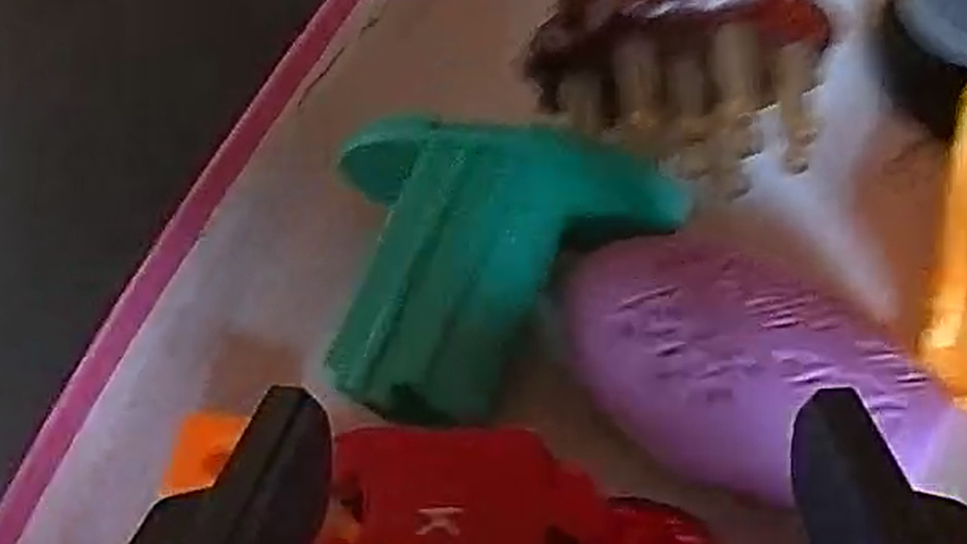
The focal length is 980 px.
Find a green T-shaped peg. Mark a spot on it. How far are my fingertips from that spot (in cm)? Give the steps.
Where the fingertips would meet: pixel (569, 414), depth ≈ 12.9 cm
Green T-shaped peg: pixel (487, 208), depth ≈ 17.8 cm
Ahead = object depth − fingertip depth = 17.8 − 12.9 = 4.9 cm
Right of the fingertips ≈ -1.5 cm
Down from the fingertips ≈ -2.5 cm
Straight-line distance = √(ahead² + right² + down²) = √(4.9² + (-1.5)² + (-2.5)²) = 5.7 cm
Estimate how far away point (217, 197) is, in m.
0.208
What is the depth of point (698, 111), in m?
0.175
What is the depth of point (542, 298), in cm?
18.0
